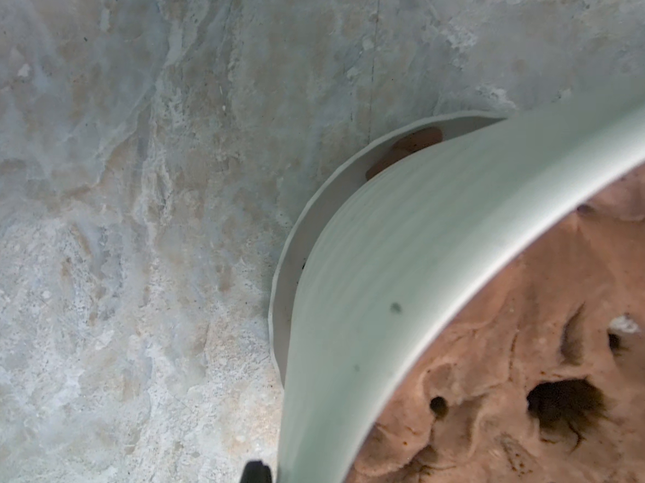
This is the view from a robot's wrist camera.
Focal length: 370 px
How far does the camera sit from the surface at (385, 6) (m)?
0.21 m.
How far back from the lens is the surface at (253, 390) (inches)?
9 in.
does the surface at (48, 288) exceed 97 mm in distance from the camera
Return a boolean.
True
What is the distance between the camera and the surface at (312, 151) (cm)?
22 cm.
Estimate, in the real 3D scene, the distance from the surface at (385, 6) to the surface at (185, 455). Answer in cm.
29 cm.
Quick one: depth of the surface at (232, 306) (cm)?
23 cm.
